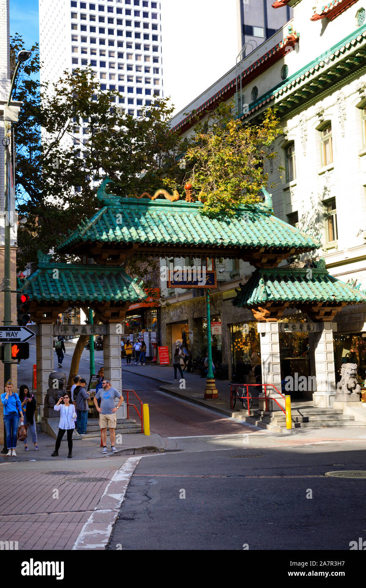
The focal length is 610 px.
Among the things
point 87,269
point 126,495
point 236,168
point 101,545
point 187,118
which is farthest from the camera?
point 187,118

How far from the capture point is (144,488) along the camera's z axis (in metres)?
10.8

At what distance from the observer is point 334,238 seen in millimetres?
27484

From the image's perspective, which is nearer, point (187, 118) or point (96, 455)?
point (96, 455)

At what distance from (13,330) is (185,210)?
8614 millimetres

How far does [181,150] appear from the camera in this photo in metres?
29.9

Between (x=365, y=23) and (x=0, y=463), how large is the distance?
70.7 feet

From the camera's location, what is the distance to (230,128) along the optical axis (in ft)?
87.9

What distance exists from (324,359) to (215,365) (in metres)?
15.4

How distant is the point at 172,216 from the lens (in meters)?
22.0

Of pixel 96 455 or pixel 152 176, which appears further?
pixel 152 176

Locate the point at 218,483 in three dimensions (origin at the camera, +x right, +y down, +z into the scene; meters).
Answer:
(0.63, 3.41, 11.02)

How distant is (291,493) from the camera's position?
9766mm

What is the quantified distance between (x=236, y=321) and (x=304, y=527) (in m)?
28.4

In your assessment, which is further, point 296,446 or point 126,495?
point 296,446

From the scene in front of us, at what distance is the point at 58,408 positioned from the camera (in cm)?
1638

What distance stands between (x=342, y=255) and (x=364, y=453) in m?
13.2

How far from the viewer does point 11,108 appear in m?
17.5

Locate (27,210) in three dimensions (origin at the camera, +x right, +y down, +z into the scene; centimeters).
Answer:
(-705, -379, 2781)

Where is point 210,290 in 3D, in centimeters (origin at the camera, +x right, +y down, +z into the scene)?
(178, -23, 3934)

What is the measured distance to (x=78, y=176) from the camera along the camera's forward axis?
1088 inches

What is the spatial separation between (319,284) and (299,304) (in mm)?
1048

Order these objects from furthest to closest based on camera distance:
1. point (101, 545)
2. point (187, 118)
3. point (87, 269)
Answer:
point (187, 118)
point (87, 269)
point (101, 545)
